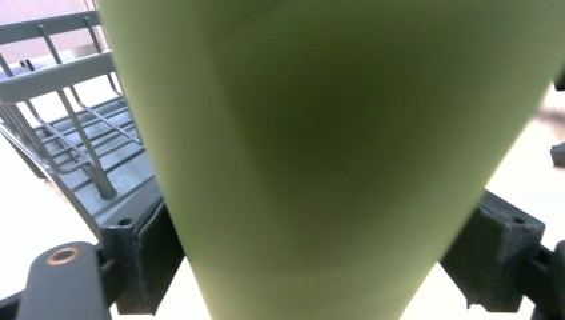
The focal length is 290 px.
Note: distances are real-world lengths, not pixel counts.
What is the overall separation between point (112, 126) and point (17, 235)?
88 mm

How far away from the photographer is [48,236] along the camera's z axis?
0.178 metres

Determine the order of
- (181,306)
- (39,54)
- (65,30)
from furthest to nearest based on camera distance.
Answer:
(39,54) > (65,30) > (181,306)

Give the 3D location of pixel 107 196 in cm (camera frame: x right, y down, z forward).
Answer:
(-10.8, 2.2, 17.7)

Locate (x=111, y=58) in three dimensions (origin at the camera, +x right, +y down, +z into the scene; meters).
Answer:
(-0.081, -0.048, 0.135)

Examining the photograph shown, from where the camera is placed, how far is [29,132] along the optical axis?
13.3 cm

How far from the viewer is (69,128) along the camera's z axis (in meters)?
0.202

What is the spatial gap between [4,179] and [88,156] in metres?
0.117

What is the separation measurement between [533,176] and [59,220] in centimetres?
34.5

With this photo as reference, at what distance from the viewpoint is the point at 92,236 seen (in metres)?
0.178

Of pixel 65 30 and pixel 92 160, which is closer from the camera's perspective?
pixel 92 160

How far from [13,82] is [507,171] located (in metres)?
0.308

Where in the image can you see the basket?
(72, 134)

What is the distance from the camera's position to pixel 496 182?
0.717ft

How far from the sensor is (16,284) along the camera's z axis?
0.502 ft

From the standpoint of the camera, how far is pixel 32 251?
0.170 metres

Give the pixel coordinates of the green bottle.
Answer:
[320,134]

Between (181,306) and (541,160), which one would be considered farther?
(541,160)

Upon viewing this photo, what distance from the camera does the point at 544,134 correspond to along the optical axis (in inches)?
10.63
